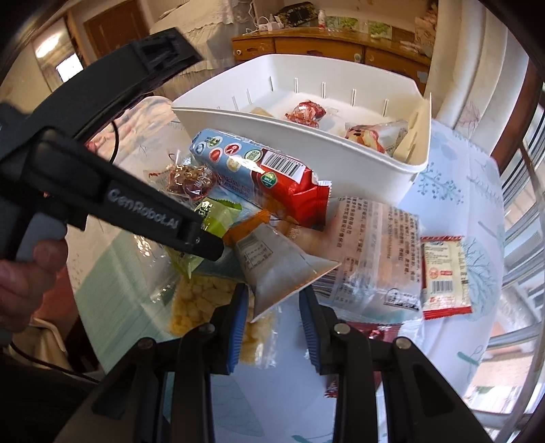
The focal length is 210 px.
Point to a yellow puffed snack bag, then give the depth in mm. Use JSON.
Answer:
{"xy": [194, 300], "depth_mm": 151}

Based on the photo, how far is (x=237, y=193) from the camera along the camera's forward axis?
215 mm

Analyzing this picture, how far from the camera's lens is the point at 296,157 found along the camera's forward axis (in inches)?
6.79

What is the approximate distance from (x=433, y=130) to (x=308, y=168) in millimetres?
307

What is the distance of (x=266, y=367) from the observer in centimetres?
14.5

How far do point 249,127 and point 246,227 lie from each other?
9.5cm

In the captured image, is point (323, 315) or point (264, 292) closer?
point (323, 315)

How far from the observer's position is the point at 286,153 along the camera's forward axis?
0.176m

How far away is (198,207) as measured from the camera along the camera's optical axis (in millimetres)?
168

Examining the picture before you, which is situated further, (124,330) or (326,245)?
(124,330)

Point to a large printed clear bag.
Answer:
[375,245]

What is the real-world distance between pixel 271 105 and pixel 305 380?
0.409m

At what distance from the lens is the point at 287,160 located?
162 millimetres

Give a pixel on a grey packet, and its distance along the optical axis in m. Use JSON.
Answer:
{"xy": [279, 273], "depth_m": 0.114}

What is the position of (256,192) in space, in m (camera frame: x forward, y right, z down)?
(0.182, -0.015, -0.038)

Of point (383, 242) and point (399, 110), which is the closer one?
point (383, 242)

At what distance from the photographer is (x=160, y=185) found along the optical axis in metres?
0.208

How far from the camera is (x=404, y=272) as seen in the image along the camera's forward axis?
4.54 inches

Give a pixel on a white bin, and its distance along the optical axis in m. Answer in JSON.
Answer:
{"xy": [273, 126], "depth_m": 0.158}

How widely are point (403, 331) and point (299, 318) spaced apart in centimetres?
8.5

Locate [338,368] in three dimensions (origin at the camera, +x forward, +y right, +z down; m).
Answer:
(0.063, 0.024, 0.050)
